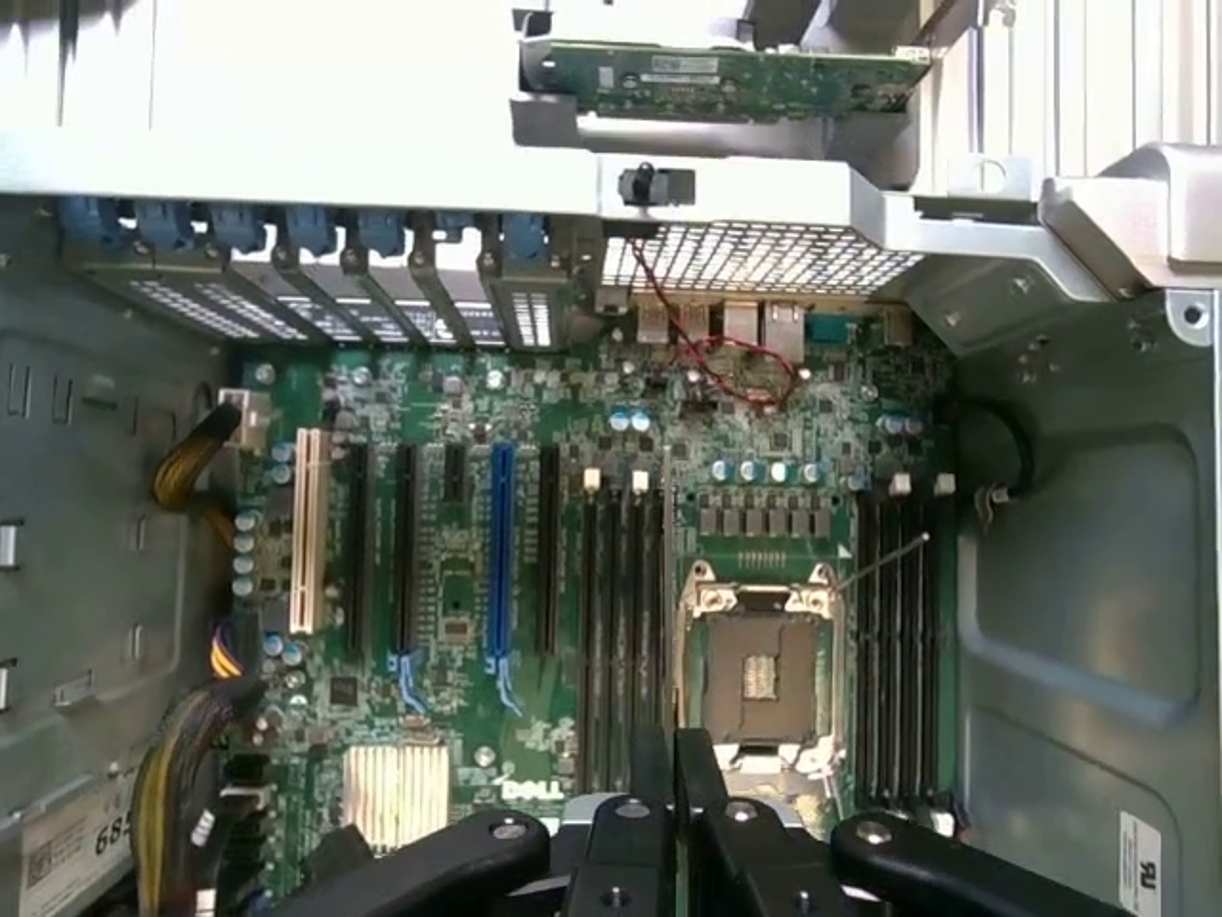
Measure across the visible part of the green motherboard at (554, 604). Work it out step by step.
Actual span ~ 31.3 cm
Edges: (235, 625), (948, 579)
Apparent span = sqrt((948 - 235)**2 + (625 - 579)**2) = 714 px
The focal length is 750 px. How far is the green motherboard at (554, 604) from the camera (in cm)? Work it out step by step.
Depth = focal length * actual span / apparent span = 750 * 31.3 / 714 = 32.9 cm
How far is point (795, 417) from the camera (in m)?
0.345
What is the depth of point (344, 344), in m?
0.333
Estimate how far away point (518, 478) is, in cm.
33.6
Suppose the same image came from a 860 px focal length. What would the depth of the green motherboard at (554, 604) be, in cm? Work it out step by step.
Depth = focal length * actual span / apparent span = 860 * 31.3 / 714 = 37.7 cm
